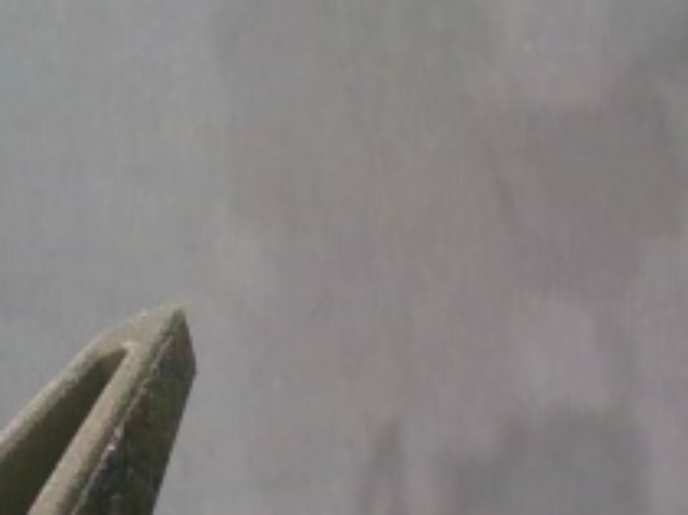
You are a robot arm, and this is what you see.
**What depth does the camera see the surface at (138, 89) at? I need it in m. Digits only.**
0.344

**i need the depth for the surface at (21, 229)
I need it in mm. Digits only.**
345

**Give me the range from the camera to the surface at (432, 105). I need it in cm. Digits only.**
32.8

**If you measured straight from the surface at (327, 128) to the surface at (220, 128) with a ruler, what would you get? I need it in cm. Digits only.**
3.3

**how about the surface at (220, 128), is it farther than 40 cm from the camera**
no

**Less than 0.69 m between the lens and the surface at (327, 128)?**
yes

